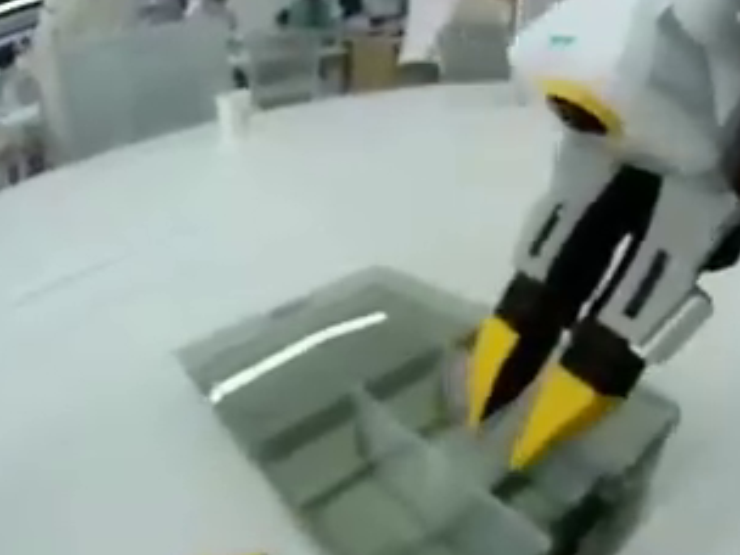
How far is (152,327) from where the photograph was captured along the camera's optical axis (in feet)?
1.27

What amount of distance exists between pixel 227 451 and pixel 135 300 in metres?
0.21

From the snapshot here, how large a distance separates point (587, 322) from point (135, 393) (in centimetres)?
28.6

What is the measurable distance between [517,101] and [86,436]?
1173 millimetres

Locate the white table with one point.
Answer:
(18, 383)

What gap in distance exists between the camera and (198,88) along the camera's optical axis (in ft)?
4.11

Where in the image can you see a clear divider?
[402,461]

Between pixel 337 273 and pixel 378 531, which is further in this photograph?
pixel 337 273

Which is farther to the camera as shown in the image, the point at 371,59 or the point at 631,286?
the point at 371,59

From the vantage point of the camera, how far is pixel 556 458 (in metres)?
0.20

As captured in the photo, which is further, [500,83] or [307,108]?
[500,83]

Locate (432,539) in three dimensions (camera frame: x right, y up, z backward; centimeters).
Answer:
(2.4, -11.8, -21.3)

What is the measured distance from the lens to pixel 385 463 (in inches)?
9.22

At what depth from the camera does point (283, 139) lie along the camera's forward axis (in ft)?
2.94

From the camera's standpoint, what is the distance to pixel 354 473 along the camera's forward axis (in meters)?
0.25

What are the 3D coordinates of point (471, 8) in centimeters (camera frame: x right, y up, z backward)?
(26.2, 84.4, -144.2)

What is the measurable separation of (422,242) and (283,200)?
20.2 centimetres

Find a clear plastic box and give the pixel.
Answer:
(339, 439)

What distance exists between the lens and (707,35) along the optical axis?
0.11m

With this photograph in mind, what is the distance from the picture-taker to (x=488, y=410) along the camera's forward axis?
213 millimetres
